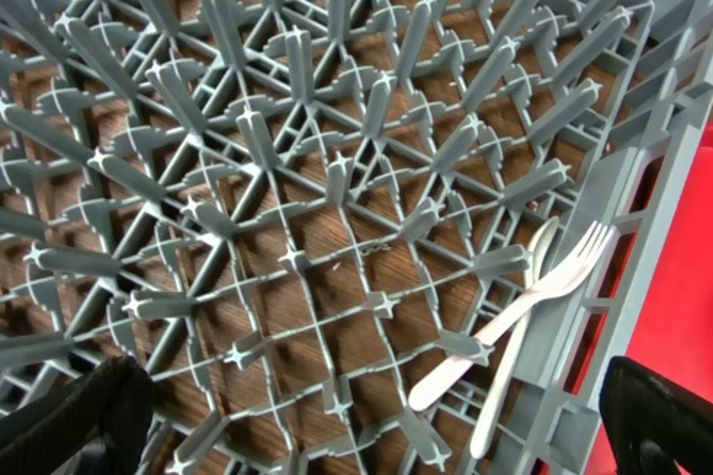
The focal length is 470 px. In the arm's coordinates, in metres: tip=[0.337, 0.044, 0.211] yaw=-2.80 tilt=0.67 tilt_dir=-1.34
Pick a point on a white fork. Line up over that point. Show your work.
White fork: pixel (583, 254)
Where the gripper would land: (342, 334)
Gap right in the image ≈ 0.138 m
Gap up in the image ≈ 0.048 m
Image right, in the arm's axes = (cos(yaw), sin(yaw)) = (cos(-2.80), sin(-2.80)) = (-0.942, -0.335)
Image up, in the arm's axes = (-sin(yaw), cos(yaw)) = (0.335, -0.942)
Move = gap right · image right + gap up · image up = 0.138 · (-0.942, -0.335) + 0.048 · (0.335, -0.942) = (-0.114, -0.091) m
Target = tip + move = (0.337, 0.044) + (-0.114, -0.091) = (0.223, -0.047) m
Length of the move = √((-0.114)² + (-0.091)²) = 0.146 m
Lined up before moving (within 0.02 m)? 0.146 ≥ 0.02, so no
